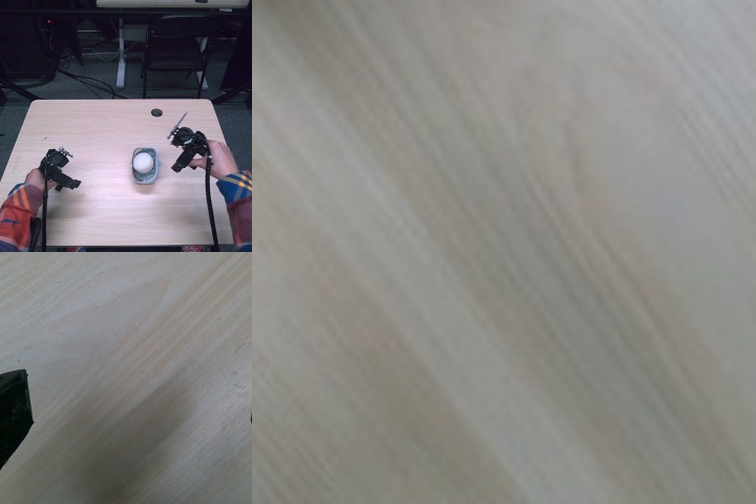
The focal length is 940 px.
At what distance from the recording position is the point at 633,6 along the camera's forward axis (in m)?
0.209

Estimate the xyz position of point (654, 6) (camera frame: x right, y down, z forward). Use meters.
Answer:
(0.033, -0.055, 0.209)

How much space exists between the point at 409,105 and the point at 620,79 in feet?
0.157

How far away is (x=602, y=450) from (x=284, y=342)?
78 mm

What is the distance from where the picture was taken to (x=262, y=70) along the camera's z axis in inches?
7.77

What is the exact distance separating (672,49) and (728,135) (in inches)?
0.93

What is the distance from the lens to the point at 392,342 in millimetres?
213

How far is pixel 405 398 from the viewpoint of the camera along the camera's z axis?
21.6 cm

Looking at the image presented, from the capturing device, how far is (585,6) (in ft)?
0.678

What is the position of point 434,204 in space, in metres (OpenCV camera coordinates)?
(-0.016, -0.011, 0.209)

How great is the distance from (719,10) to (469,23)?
5.7cm

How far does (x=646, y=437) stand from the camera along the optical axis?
0.227m

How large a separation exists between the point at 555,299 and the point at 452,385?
3.1 centimetres

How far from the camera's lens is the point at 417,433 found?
8.58 inches

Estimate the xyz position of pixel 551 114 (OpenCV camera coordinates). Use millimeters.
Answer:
(10, -31, 210)

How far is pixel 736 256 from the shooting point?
0.222m

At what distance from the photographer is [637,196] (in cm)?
21.6
